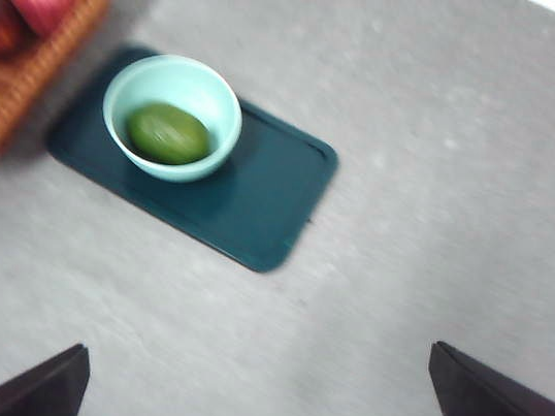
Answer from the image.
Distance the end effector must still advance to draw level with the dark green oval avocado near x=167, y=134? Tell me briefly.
13.0 in or so.
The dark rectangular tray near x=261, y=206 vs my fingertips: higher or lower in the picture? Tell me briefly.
The dark rectangular tray near x=261, y=206 is higher in the picture.
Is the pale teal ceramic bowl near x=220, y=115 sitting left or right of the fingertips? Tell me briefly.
Left, judging by the image.
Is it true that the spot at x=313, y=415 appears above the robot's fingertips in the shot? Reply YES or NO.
NO.
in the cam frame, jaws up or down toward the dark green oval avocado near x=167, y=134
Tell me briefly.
The gripper should go up.
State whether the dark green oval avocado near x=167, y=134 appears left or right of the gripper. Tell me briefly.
Left!
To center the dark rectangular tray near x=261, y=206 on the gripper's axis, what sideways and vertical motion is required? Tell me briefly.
It's 0.1 in right and 2.4 in down.
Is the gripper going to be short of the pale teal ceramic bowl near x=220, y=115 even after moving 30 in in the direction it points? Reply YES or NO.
NO.
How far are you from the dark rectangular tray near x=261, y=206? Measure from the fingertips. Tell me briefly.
It measures 13.8 in.
